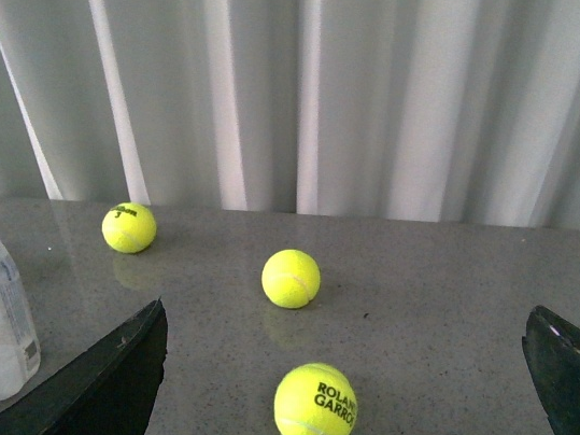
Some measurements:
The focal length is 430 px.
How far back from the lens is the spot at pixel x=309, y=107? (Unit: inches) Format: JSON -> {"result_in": 23.9}
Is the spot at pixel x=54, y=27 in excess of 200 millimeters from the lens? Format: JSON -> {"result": true}
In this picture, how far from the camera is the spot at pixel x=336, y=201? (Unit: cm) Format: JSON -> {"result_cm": 69.5}
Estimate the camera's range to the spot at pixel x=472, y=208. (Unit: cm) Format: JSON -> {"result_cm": 71.8}
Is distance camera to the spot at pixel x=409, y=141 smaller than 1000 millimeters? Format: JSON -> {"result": true}
